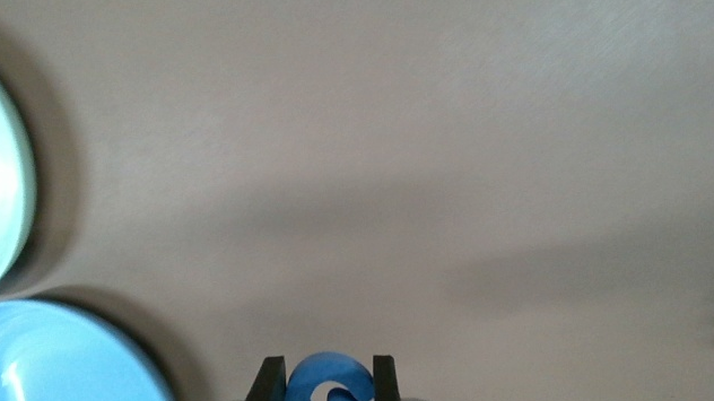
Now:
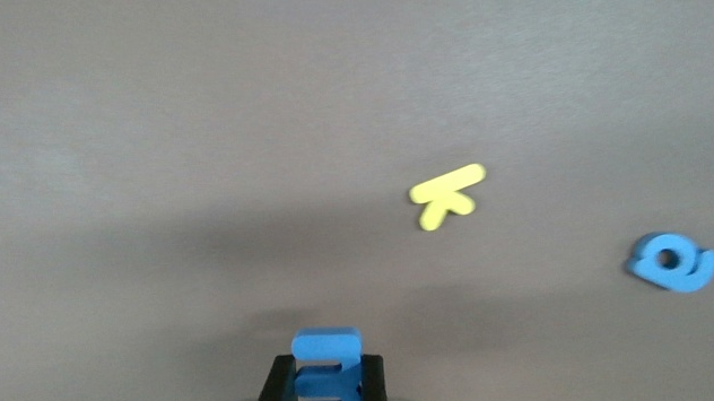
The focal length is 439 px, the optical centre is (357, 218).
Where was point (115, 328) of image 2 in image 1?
[449, 312]
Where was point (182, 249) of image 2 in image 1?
[515, 240]
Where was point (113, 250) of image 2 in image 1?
[450, 245]
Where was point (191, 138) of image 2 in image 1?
[528, 142]
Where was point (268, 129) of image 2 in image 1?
[602, 129]
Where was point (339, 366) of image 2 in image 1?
moved
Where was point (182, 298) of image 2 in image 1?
[513, 283]
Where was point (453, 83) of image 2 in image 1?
out of view
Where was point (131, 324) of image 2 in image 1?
[464, 308]
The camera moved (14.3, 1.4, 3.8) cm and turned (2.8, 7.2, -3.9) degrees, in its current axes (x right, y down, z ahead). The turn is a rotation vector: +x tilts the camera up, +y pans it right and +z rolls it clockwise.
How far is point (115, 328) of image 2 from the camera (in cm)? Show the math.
In image 1: (449, 312)
Lens distortion: small
Corrected for the turn = (449, 312) rotated by (-2.8, -7.2, 3.9) degrees = (386, 337)
Parallax in x = 386 − 115 = 271 px
Pixels from centre = 386 − 357 = 29 px
Depth = (focal length × move right − pixels from centre × move ahead) ÷ parallax = (439 × 14.3 − 29 × 3.8) ÷ 271 = (6277.7 − 110.2) ÷ 271 = 6167.5 ÷ 271 = 22.8 cm
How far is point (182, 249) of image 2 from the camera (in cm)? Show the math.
In image 1: (515, 240)
Lens distortion: small
Corrected for the turn = (515, 240) rotated by (-2.8, -7.2, 3.9) degrees = (453, 269)
Parallax in x = 453 − 182 = 271 px
Pixels from centre = 453 − 357 = 96 px
Depth = (focal length × move right − pixels from centre × move ahead) ÷ parallax = (439 × 14.3 − 96 × 3.8) ÷ 271 = (6277.7 − 364.8) ÷ 271 = 5912.9 ÷ 271 = 21.8 cm
